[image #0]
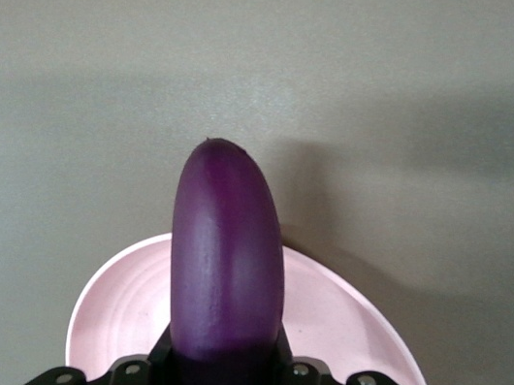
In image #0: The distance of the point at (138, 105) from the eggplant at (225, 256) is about one hundred twenty-six millimetres.
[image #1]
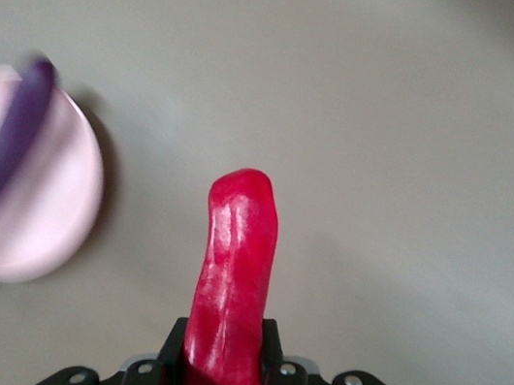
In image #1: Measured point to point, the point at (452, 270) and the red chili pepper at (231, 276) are two hundred seventy-six millimetres apart.
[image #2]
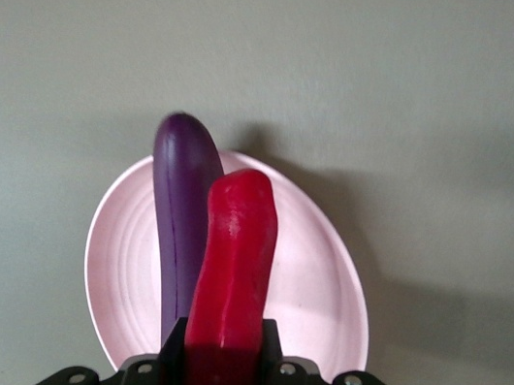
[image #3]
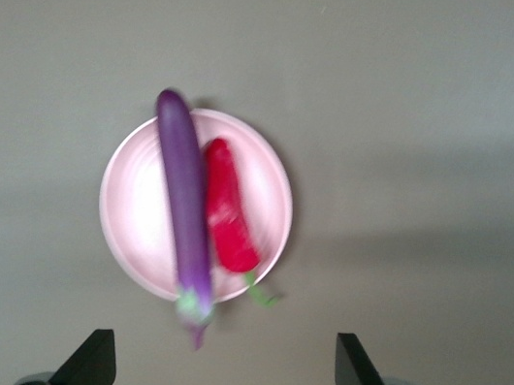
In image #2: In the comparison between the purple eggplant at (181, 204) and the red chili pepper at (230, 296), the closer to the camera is the red chili pepper.
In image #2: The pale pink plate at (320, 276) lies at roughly two hundred twelve millimetres from the camera.
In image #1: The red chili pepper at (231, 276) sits one hundred thirty millimetres from the camera.
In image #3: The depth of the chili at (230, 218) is three hundred fifty-two millimetres.
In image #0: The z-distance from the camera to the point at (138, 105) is two hundred one millimetres.
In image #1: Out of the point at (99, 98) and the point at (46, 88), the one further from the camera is the point at (99, 98).
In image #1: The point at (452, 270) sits three hundred thirty-two millimetres from the camera.
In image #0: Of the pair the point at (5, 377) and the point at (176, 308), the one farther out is the point at (5, 377).
